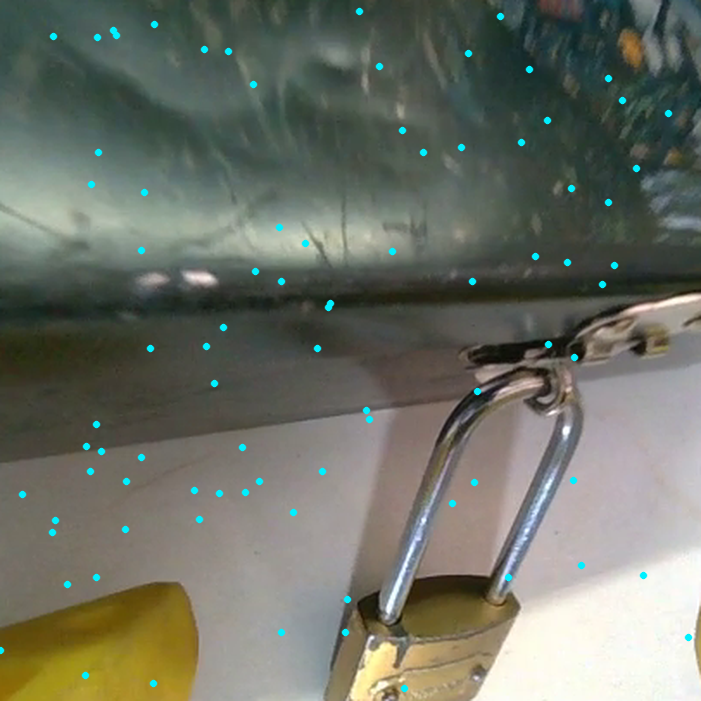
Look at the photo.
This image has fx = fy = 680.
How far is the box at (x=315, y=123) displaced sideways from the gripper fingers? Left 1.0cm
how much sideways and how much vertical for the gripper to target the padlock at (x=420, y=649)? Left 0.4cm, down 1.7cm
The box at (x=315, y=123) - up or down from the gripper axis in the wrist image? Up
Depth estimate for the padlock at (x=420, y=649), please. 10.9cm
